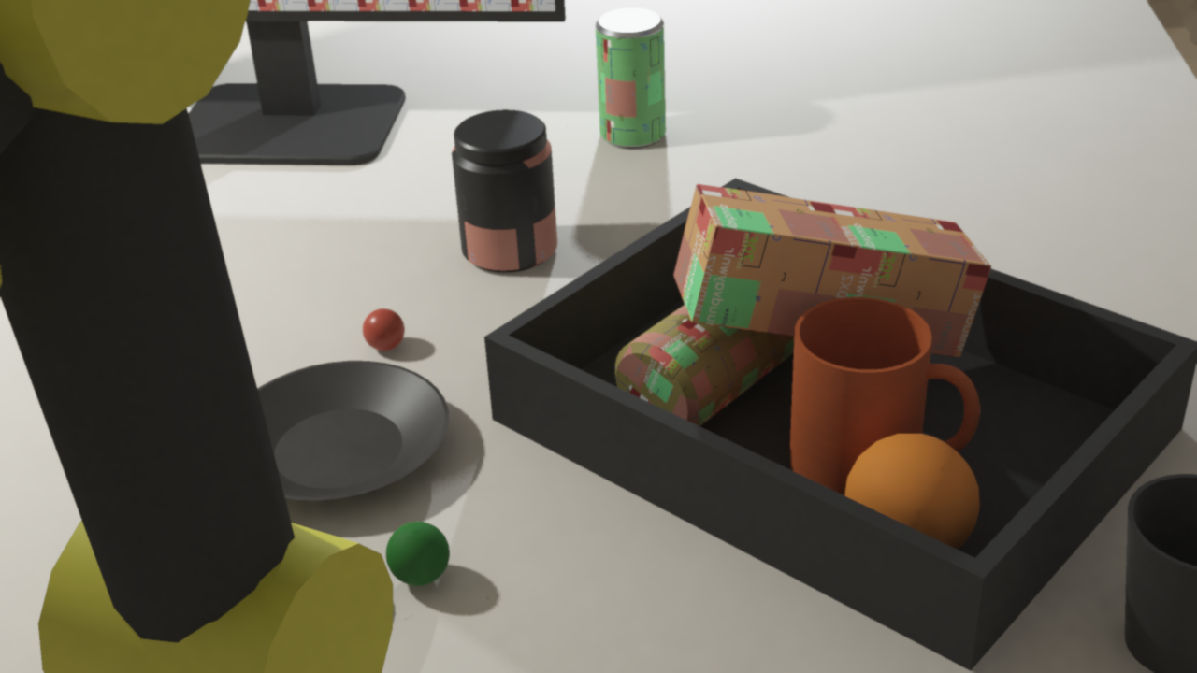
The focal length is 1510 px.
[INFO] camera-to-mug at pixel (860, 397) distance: 98 cm
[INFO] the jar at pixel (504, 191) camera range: 125 cm
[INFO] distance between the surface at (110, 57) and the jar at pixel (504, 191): 79 cm
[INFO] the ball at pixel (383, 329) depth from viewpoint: 118 cm
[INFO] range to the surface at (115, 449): 57 cm
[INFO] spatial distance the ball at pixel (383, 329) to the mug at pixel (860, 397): 40 cm
